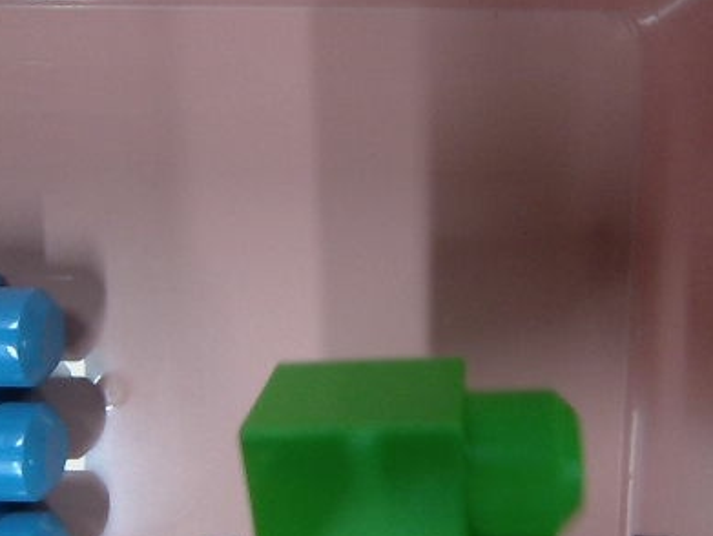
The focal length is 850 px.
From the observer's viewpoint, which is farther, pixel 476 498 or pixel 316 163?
pixel 316 163

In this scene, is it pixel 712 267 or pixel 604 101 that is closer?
pixel 712 267

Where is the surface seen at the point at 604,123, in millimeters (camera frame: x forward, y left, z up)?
(240, -70, 41)

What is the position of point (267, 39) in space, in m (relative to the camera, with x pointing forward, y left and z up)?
(0.239, 0.025, 0.064)

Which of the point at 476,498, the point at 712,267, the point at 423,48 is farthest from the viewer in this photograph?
the point at 423,48

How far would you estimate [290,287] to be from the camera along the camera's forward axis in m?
0.246

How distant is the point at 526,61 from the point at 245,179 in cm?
8.6

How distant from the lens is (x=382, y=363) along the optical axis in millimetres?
175

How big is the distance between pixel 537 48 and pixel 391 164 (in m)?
0.052

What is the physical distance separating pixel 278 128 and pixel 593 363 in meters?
0.114

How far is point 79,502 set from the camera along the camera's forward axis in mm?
255

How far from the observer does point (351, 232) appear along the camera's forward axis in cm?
24.4

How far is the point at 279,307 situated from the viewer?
0.247 m

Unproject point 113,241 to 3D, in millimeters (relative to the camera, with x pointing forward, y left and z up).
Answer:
(246, 70, 8)

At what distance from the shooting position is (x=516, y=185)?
24.2 centimetres

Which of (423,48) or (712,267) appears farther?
(423,48)

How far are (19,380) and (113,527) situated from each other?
0.060m

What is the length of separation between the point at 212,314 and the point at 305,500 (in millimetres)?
106

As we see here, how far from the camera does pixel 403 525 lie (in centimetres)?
15.2

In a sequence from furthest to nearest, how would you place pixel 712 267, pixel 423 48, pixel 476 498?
pixel 423 48 > pixel 712 267 > pixel 476 498

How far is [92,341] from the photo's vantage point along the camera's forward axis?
9.81 inches

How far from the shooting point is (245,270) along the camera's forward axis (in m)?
0.246
